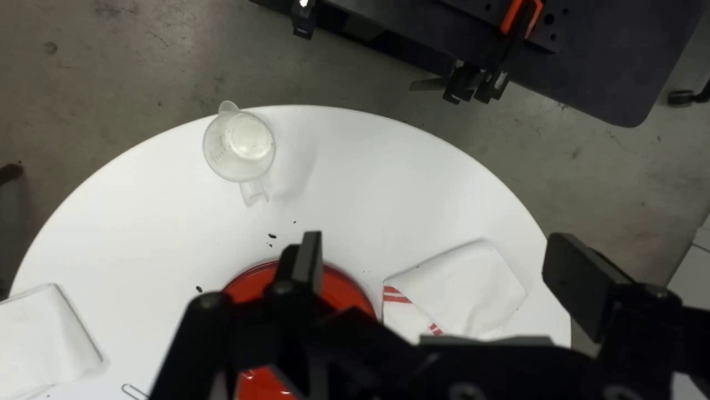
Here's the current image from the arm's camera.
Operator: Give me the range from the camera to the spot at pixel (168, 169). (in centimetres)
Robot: 55.3cm, roughly.
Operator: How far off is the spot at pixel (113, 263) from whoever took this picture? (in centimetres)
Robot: Roughly 58.4cm from the viewpoint.
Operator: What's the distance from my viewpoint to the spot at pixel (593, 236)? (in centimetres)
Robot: Looks like 143.9cm.
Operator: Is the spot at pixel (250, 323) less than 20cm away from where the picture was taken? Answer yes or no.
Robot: Yes.
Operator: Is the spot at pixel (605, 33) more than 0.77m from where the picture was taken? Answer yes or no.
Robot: No.
